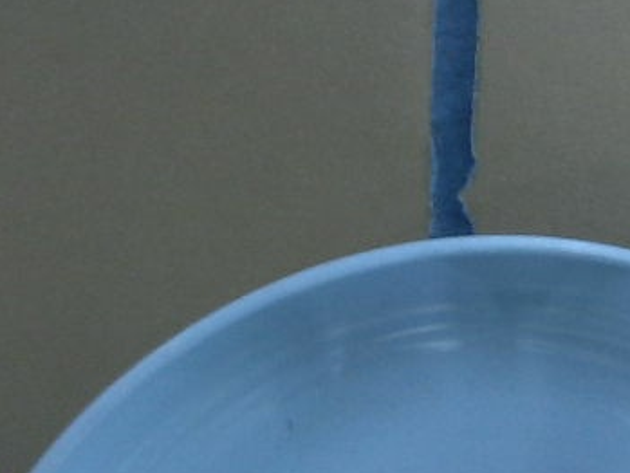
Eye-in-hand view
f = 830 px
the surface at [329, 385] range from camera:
0.161 meters
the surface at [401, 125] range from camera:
0.169 meters
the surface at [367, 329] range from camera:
0.156 meters
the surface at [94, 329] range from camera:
0.172 meters
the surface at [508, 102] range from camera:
0.167 meters
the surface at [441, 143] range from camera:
0.168 meters
